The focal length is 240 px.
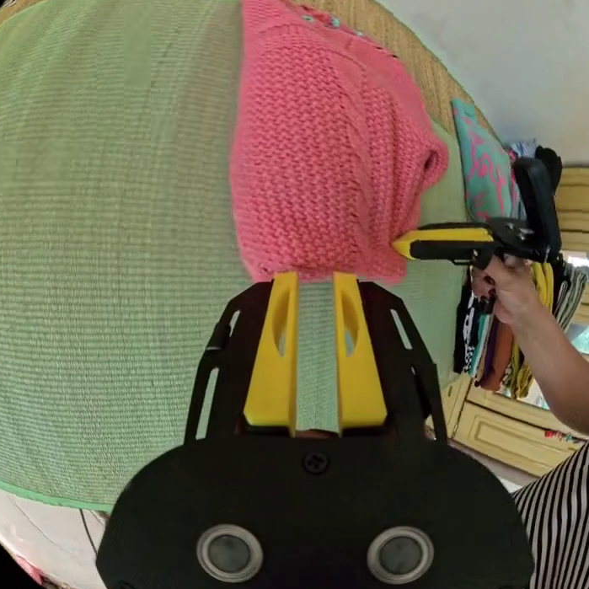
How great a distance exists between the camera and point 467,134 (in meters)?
0.42

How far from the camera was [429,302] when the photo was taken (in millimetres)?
417

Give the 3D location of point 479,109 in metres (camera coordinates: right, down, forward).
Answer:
(0.660, -0.676, 0.526)

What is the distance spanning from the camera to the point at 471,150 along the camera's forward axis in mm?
426

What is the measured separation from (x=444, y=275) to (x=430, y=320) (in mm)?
105

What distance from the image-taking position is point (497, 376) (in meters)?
0.47

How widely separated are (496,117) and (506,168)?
0.34 m

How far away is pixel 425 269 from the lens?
39.0 cm

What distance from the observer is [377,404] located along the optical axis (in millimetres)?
65

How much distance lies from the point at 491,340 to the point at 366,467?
0.67 m

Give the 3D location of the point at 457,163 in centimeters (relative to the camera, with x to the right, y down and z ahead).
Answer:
(39.1, -31.8, 43.5)

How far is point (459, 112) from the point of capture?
41.4 cm

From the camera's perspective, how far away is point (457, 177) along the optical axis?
44.2 centimetres

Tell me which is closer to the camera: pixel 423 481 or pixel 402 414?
pixel 423 481

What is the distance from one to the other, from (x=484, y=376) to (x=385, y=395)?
2.244 ft

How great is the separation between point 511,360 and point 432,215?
448mm

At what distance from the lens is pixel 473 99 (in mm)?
491

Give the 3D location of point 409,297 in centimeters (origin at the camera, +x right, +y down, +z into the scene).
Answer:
(19.3, 0.7, 37.1)

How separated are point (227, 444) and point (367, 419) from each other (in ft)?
0.13
